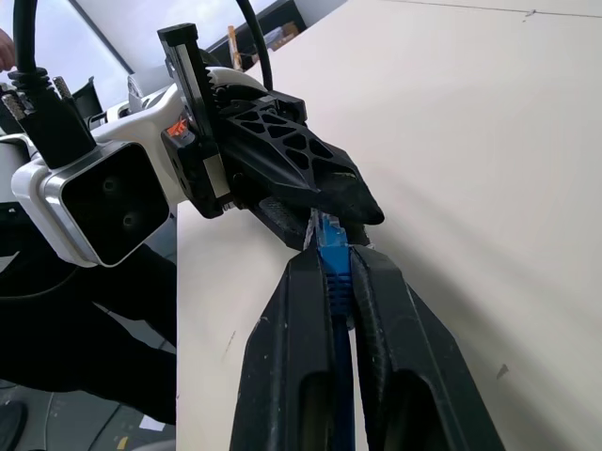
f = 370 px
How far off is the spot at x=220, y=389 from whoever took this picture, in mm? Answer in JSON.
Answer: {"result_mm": 219}
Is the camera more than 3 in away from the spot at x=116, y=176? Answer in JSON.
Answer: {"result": true}
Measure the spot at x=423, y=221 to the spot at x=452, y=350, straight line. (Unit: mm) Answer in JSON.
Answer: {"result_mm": 164}
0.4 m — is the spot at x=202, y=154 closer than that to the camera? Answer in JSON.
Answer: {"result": true}
